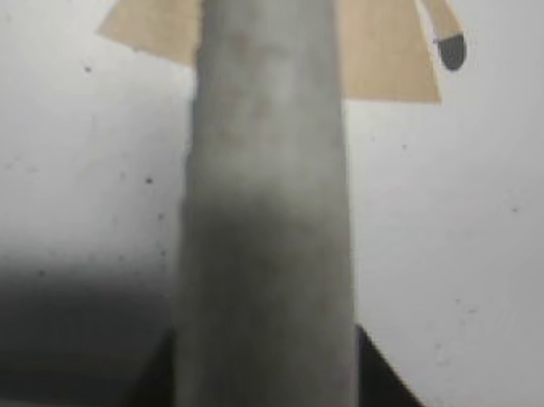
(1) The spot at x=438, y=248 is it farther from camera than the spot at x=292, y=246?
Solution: Yes
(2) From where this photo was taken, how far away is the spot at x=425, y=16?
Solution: The spot at x=425, y=16 is at a depth of 142 mm.
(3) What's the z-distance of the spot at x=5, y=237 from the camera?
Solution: The camera is separated from the spot at x=5, y=237 by 136 mm.
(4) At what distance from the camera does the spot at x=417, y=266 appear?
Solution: The z-distance from the camera to the spot at x=417, y=266 is 144 mm.
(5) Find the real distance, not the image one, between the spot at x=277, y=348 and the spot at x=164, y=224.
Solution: distance from the spot at x=277, y=348 to the spot at x=164, y=224 is roughly 58 mm
